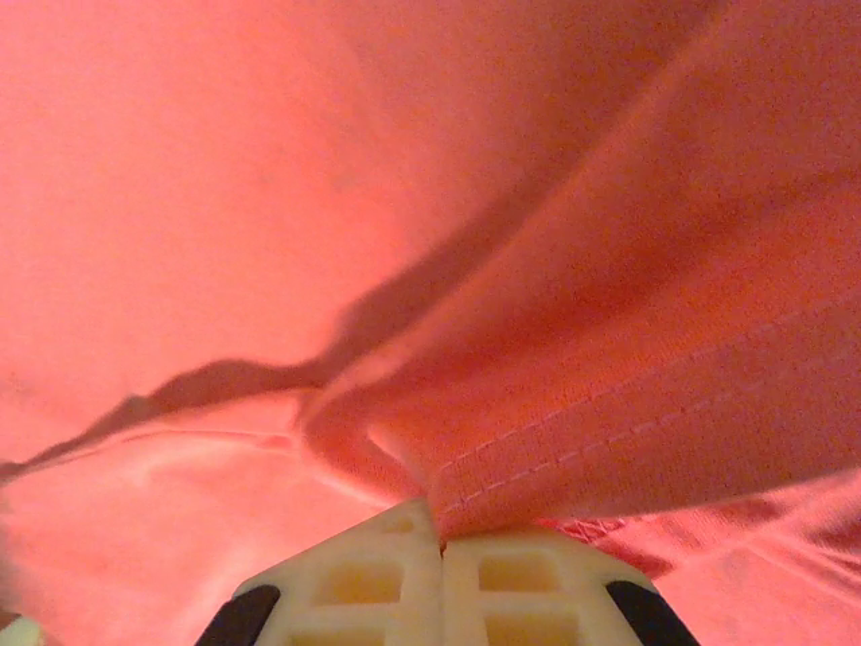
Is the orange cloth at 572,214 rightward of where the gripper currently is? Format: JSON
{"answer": true}

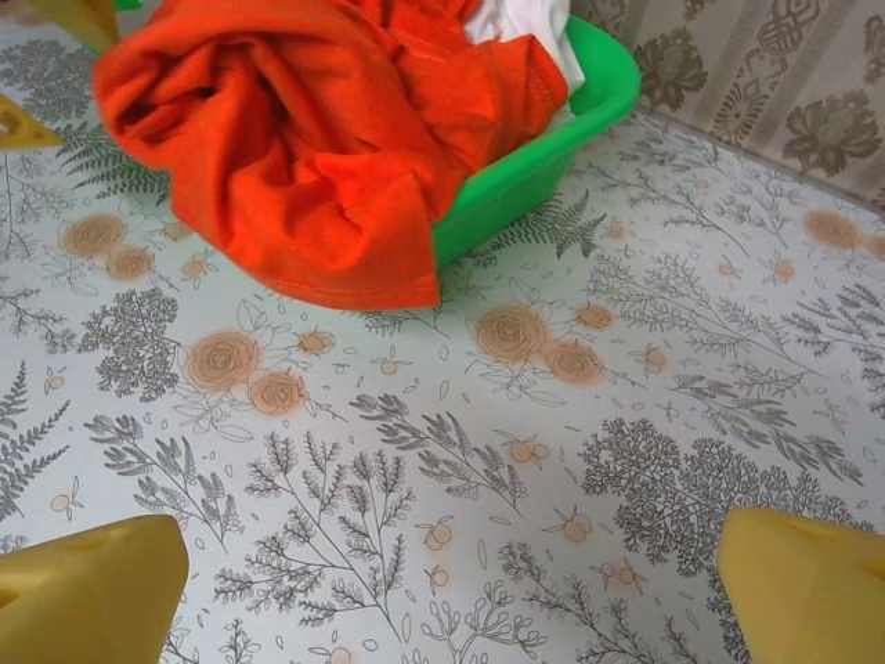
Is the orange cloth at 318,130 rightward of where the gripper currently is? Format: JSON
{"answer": false}

